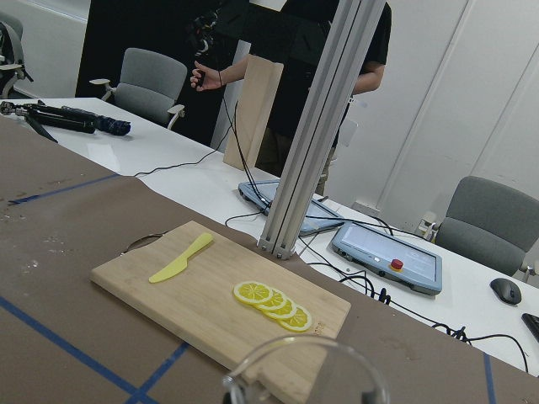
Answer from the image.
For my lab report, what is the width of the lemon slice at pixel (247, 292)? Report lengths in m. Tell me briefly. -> The lemon slice at pixel (247, 292): about 0.06 m.
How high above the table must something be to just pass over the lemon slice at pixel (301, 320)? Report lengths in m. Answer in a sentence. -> It reaches 0.02 m.
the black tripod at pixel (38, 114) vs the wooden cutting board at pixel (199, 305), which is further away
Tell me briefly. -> The black tripod, by depth.
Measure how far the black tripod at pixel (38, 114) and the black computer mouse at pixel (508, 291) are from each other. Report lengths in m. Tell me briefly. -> 1.51 m
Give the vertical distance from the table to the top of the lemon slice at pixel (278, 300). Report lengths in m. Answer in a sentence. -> Its top is 0.03 m up.
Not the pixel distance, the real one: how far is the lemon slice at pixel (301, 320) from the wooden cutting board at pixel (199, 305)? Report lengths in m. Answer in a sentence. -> The distance is about 0.15 m.
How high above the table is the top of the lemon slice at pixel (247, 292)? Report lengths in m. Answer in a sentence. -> It reaches 0.03 m.
